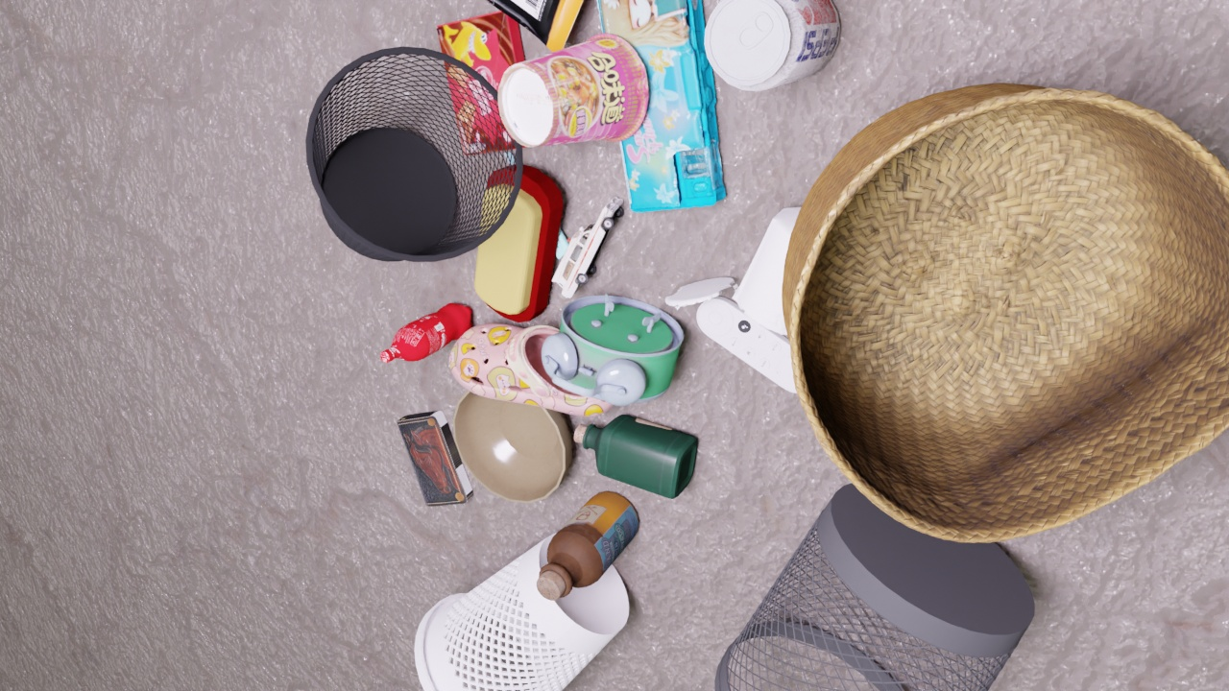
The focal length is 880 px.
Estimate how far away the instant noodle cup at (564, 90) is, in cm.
78.2
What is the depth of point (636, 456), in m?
0.921
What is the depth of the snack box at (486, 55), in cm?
90.2
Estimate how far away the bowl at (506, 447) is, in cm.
102.5
